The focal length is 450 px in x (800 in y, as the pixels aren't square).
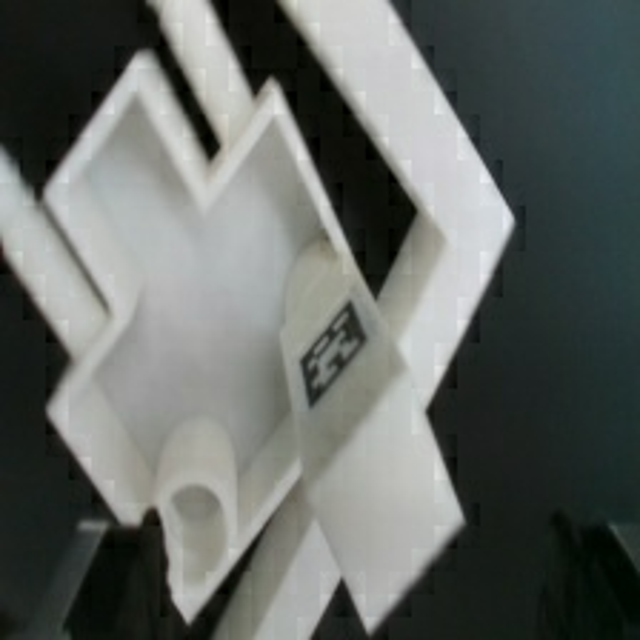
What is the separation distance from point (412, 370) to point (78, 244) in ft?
0.396

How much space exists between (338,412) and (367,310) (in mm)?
25

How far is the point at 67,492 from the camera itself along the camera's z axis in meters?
0.189

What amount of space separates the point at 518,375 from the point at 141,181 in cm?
17.9

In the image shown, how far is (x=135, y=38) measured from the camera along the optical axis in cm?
16.3

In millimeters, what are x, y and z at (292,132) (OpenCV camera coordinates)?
(-11, -35, 154)

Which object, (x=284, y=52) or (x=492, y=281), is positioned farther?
(x=492, y=281)

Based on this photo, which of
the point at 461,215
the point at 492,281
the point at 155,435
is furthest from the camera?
the point at 492,281

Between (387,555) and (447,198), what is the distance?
0.274 ft

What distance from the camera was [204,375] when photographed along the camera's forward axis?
0.622 feet

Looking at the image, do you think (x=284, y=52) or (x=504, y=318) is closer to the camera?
(x=284, y=52)

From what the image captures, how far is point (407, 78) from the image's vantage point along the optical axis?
6.15 inches

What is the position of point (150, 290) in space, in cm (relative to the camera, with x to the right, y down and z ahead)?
(-6.9, -0.5, 17.9)

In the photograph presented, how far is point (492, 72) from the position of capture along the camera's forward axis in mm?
192

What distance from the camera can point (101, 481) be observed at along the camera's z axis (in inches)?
6.44

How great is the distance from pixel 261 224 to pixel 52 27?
3.21 inches

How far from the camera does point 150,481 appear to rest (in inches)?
7.40

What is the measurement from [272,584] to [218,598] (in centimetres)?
3.8

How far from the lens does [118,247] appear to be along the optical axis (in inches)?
6.55

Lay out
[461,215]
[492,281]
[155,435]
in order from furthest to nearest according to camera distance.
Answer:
[492,281] > [155,435] > [461,215]

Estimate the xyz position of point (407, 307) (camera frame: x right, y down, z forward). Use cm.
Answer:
(3.3, -0.2, 17.9)

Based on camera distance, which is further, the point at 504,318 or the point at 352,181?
the point at 504,318

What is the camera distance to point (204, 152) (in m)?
0.174
